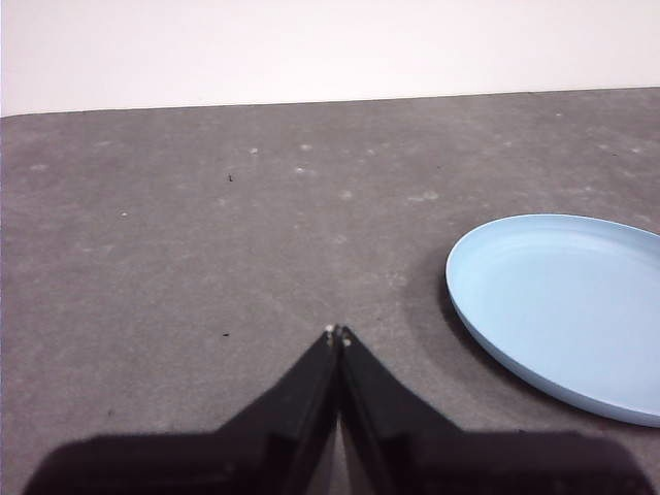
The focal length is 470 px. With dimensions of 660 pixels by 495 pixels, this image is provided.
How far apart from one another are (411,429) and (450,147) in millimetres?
540

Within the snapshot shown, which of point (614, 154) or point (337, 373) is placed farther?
point (614, 154)

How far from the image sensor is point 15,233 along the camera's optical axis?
39.4cm

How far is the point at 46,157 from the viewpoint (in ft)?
1.752

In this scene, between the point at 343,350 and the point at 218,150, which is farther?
the point at 218,150

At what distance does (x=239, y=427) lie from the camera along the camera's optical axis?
0.080 m

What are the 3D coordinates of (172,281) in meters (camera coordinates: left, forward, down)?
(0.120, 0.341, 0.024)

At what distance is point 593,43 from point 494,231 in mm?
607

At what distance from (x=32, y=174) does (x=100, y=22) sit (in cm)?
26.6

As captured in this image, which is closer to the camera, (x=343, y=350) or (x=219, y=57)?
(x=343, y=350)

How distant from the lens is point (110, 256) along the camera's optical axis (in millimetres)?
367

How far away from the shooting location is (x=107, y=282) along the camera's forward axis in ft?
1.110

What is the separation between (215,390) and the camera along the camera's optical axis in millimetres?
258

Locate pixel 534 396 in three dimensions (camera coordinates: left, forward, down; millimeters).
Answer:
(-108, 259, 82)

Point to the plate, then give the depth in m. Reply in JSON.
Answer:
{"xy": [568, 304], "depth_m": 0.320}

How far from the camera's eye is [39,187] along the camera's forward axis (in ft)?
1.536

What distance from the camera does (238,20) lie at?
26.05 inches

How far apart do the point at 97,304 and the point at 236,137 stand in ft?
1.102
